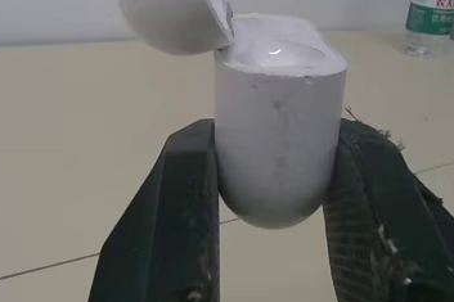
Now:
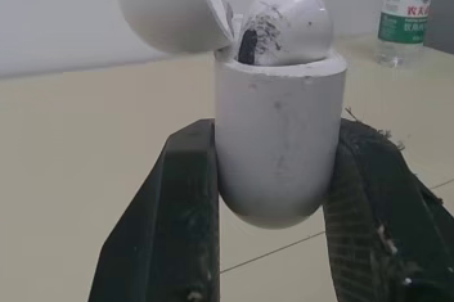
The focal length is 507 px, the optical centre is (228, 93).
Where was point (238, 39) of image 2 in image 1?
moved
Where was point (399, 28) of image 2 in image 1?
[427, 19]
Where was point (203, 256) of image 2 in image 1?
on the gripper
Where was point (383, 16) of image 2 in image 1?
[412, 6]
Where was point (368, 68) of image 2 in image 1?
[393, 56]
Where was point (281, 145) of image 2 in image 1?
moved
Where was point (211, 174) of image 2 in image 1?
on the gripper
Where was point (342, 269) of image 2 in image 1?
on the gripper
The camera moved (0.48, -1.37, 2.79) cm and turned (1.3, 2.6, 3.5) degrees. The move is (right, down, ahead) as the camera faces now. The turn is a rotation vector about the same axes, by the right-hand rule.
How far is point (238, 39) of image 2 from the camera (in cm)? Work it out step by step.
Match in image 1: it moved, so can't triangulate
Estimated depth ~ 7.7 cm
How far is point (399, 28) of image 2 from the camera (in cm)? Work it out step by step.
Match in image 1: (427, 19)
Lens distortion: small
Without the rotation = (427, 19) rotated by (-1.3, -2.6, -3.5) degrees = (396, 21)
Disparity in y = 21 - 28 = -7 px, too small to triangulate
Estimated depth ~ 68.3 cm
